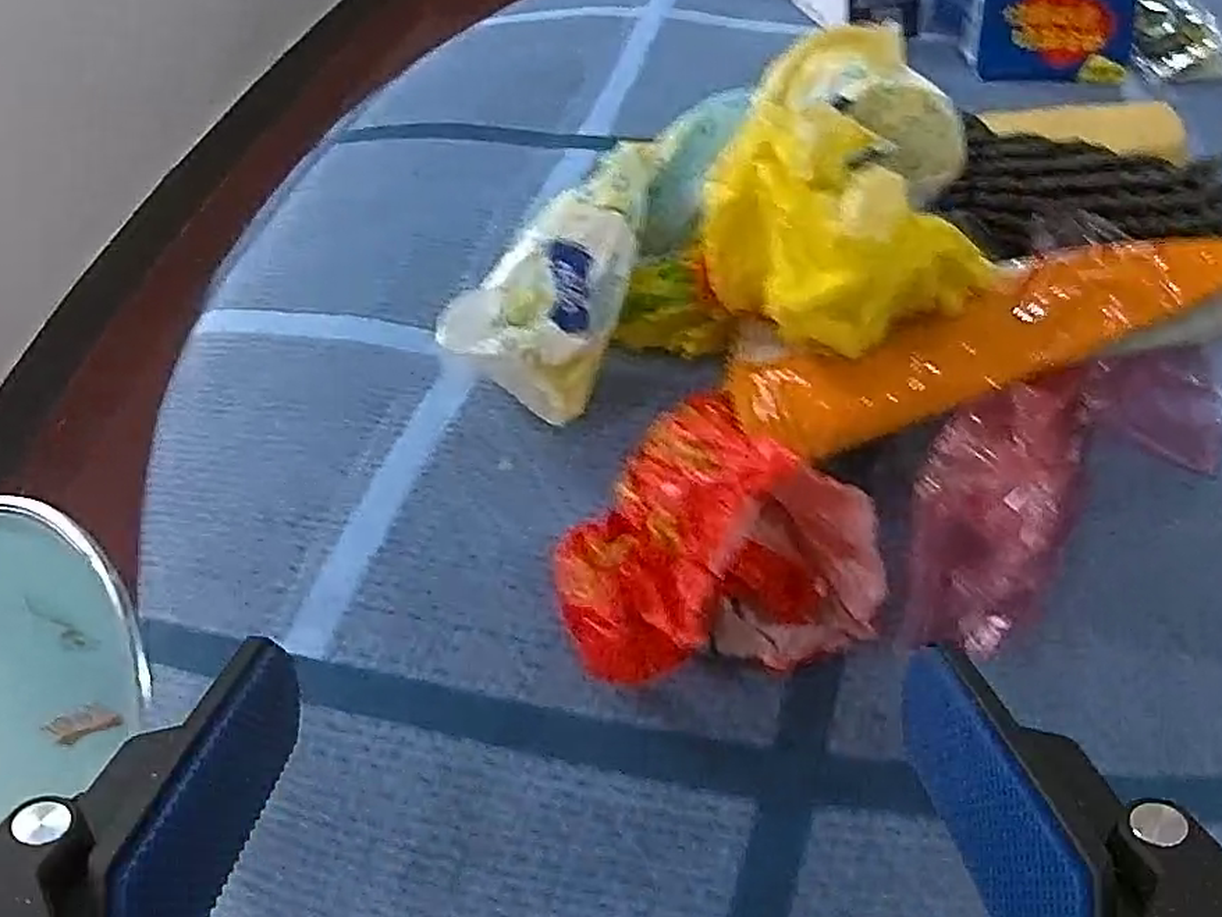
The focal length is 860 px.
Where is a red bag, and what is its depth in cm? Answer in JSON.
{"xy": [724, 539], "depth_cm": 14.3}
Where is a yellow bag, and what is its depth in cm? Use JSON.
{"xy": [817, 244], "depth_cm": 14.4}
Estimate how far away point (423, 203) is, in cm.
28.1
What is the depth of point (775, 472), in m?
0.140
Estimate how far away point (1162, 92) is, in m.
0.283
